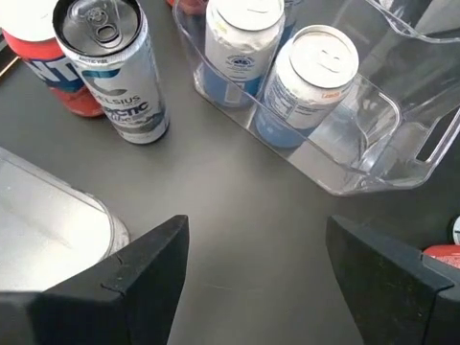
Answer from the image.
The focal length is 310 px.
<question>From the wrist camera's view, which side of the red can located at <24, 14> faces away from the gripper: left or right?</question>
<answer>left</answer>
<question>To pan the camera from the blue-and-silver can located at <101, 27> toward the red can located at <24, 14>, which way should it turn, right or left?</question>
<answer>left</answer>
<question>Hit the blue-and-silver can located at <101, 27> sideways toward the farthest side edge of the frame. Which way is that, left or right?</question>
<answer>right</answer>
